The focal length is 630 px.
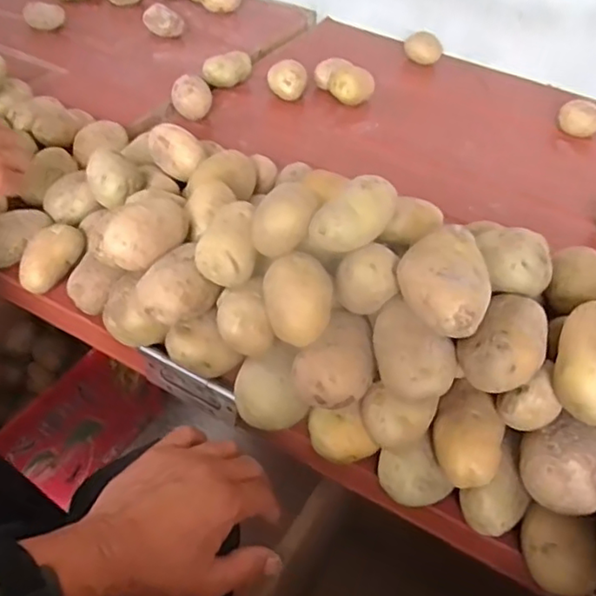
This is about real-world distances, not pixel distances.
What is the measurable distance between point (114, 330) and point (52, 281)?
96mm

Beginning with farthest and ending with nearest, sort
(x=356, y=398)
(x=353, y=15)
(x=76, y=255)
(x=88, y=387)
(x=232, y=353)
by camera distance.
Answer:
1. (x=353, y=15)
2. (x=88, y=387)
3. (x=76, y=255)
4. (x=232, y=353)
5. (x=356, y=398)

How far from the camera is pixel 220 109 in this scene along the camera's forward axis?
0.881m

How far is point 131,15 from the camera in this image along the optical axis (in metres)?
1.058

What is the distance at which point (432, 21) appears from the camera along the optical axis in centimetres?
102.3

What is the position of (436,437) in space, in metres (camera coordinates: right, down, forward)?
(0.097, 0.098, 0.441)

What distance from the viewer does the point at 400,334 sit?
430 mm

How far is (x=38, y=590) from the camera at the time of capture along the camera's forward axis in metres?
0.326

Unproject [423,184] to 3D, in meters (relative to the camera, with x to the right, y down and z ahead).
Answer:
(0.150, -0.135, 0.750)

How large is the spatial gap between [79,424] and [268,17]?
2.477 feet

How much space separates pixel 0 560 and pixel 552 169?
739 mm

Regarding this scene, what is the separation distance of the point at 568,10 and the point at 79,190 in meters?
0.770

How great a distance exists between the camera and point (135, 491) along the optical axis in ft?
1.320

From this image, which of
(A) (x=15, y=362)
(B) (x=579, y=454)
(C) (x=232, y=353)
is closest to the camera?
(B) (x=579, y=454)

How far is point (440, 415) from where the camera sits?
449mm

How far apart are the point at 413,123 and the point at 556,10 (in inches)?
12.38

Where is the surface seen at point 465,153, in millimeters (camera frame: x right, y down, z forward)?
(216, -187, 812)

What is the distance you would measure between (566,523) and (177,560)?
0.832ft

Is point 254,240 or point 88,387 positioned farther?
point 88,387

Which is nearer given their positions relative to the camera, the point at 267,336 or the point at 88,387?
the point at 267,336

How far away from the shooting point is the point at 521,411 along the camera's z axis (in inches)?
16.11

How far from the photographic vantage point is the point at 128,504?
0.395 metres

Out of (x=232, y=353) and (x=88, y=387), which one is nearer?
(x=232, y=353)
